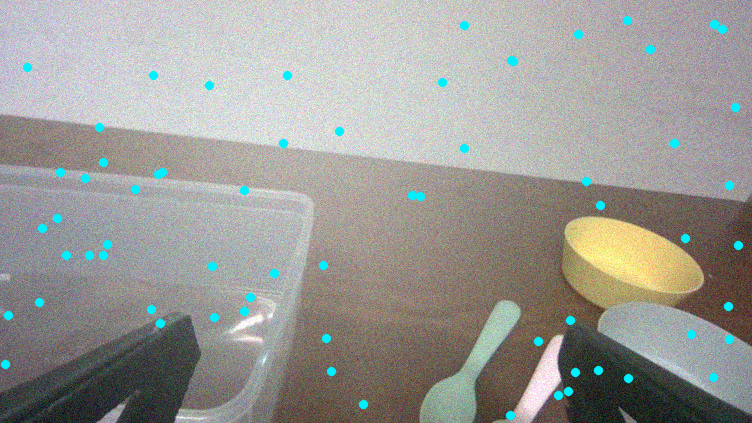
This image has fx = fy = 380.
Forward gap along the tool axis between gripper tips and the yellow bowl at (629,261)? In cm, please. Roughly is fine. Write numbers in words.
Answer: Twenty-eight centimetres.
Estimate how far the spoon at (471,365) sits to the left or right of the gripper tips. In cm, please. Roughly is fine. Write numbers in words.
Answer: Right: seven centimetres.
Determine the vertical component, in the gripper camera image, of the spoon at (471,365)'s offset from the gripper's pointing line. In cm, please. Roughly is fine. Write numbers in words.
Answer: Down: sixteen centimetres.
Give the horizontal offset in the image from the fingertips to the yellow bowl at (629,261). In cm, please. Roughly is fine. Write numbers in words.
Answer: Right: twenty-eight centimetres.
